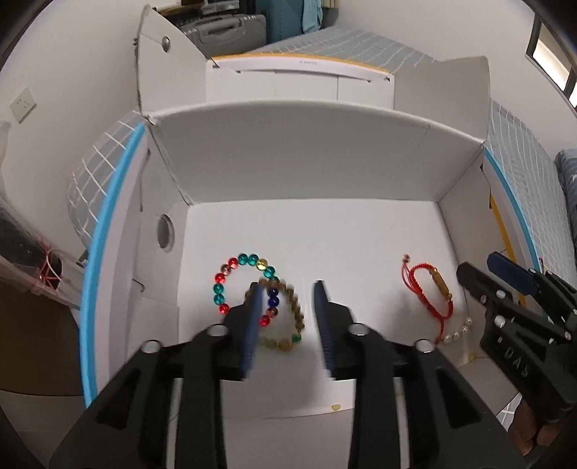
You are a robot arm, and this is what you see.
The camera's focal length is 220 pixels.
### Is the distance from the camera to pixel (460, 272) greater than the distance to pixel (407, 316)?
No.

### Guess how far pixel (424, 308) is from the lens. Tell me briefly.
194 mm.

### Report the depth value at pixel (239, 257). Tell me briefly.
Roughly 200 mm.

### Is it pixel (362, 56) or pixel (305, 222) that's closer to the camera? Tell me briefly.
Pixel (305, 222), by the look of it.

